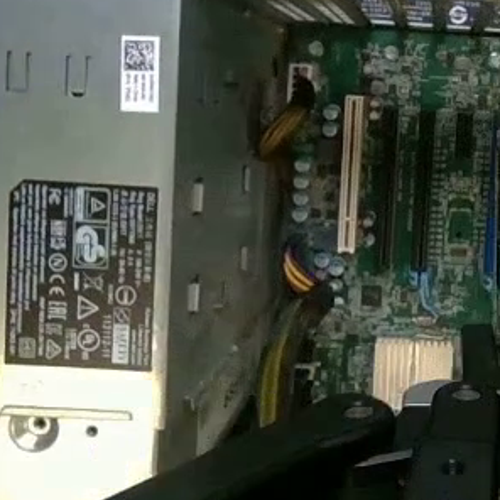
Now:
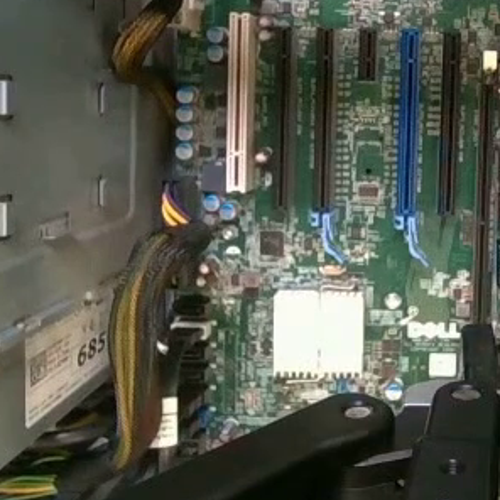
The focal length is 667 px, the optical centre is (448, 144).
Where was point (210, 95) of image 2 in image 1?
[321, 164]
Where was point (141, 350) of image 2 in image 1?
[282, 399]
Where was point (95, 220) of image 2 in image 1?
[238, 283]
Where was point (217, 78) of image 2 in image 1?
[329, 150]
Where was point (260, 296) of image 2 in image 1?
[360, 342]
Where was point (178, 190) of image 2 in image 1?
[297, 251]
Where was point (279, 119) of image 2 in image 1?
[383, 187]
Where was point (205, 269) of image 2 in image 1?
hidden
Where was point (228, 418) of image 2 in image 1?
hidden
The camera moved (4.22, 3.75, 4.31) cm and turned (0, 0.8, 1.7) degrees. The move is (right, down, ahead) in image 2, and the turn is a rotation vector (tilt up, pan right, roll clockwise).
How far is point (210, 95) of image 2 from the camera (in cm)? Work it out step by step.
In image 1: (321, 164)
Lens distortion: small
Corrected for the turn = (321, 164) rotated by (0, -0.8, -1.7) degrees = (312, 168)
Disparity in x = 312 - 210 = 102 px
Pixels from centre = 312 - 448 = -136 px
Depth = (focal length * move right - pixels from centre * move ahead) / disparity = (667 * 4.22 - (-136) * 4.31) / 102 = (2814.74 - (-586.16)) / 102 = 3400.9 / 102 = 33.3 cm
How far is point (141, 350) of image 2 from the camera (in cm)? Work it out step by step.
In image 1: (282, 399)
Lens distortion: small
Corrected for the turn = (282, 399) rotated by (0, -0.8, -1.7) degrees = (280, 405)
Disparity in x = 280 - 141 = 139 px
Pixels from centre = 280 - 448 = -168 px
Depth = (focal length * move right - pixels from centre * move ahead) / disparity = (667 * 4.22 - (-168) * 4.31) / 139 = (2814.74 - (-724.08)) / 139 = 3538.82 / 139 = 25.5 cm
